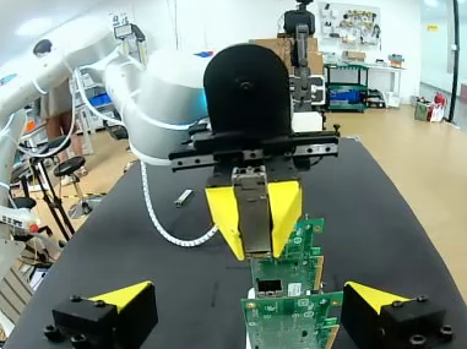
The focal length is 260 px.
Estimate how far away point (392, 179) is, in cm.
192.1
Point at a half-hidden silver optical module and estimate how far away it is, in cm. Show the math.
Position in the image: (253, 198)
Endpoints: (238, 214), (270, 210)
Size in pixels = sqrt((270 - 238)^2 + (214 - 210)^2) = 32 px
Physical size ≈ 1.6 cm
Depth = focal length * physical size / size in pixels = 260 * 1.6 / 32 = 13.0 cm
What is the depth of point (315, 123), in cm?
228.8
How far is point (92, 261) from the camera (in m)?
0.383
